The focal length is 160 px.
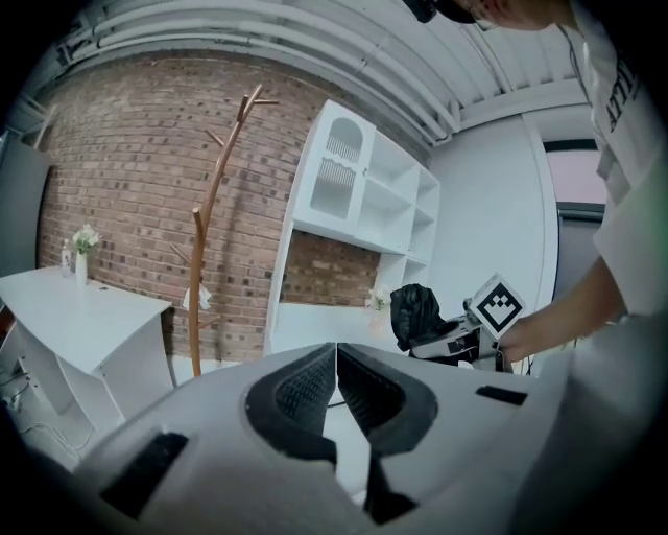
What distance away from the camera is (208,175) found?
0.639m

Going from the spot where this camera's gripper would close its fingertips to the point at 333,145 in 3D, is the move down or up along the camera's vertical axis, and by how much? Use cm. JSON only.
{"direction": "up", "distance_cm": 60.7}

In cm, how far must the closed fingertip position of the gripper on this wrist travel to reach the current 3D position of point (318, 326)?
78.5

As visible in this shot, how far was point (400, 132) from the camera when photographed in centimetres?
118.7

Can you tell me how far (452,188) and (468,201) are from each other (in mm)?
224

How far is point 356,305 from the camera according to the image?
1187 mm

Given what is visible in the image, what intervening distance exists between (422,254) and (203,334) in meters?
1.546

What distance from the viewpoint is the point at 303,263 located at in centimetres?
95.6

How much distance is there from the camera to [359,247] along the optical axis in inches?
44.28

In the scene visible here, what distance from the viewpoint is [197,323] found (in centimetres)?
41.2

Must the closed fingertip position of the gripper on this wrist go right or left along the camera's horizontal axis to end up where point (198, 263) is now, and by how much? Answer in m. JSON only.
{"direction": "left", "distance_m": 0.428}

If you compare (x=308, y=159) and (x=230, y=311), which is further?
(x=230, y=311)

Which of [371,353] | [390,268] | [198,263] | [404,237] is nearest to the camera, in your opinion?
[371,353]

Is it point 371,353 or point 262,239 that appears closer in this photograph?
point 371,353

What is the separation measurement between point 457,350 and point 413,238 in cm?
112.5

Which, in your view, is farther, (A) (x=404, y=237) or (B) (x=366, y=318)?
(B) (x=366, y=318)

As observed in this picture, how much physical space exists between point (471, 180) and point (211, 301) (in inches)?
85.60

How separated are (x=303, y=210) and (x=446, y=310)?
1.339m

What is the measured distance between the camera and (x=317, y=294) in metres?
1.030

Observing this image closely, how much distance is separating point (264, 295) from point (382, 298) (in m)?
0.681

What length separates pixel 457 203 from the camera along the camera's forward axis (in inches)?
46.05

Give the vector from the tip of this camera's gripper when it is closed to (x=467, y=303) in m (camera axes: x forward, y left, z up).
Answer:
(0.121, -0.227, -0.010)

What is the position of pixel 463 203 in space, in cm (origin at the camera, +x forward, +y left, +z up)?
(111.9, -114.5, 57.7)

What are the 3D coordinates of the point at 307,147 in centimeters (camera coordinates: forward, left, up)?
(67.3, 13.8, 60.1)

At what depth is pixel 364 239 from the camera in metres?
0.762

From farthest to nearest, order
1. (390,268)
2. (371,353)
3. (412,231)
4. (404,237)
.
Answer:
(412,231), (390,268), (404,237), (371,353)

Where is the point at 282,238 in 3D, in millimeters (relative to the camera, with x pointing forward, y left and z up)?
(754, 261, 146)
